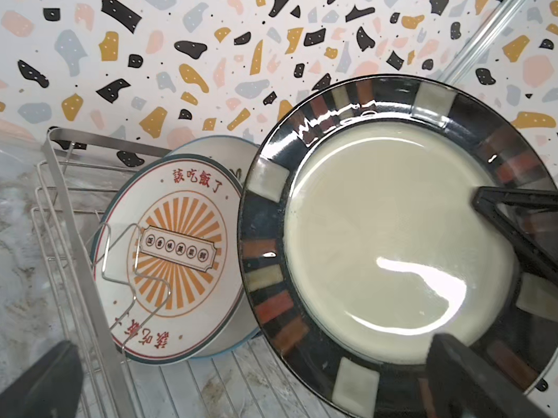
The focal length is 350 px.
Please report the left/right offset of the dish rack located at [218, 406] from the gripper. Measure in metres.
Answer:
Around 0.032 metres to the left.
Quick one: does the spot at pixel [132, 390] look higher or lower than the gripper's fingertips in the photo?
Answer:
In the photo, the spot at pixel [132, 390] appears lower than the gripper's fingertips.
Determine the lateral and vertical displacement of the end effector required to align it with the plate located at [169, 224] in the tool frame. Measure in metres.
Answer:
It's 0.081 metres to the left and 0.129 metres down.
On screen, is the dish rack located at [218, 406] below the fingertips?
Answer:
Yes.
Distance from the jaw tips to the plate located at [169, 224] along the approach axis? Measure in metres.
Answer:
Around 0.234 metres to go.
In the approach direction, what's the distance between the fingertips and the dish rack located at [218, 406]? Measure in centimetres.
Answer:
That'd be 15.5 centimetres.
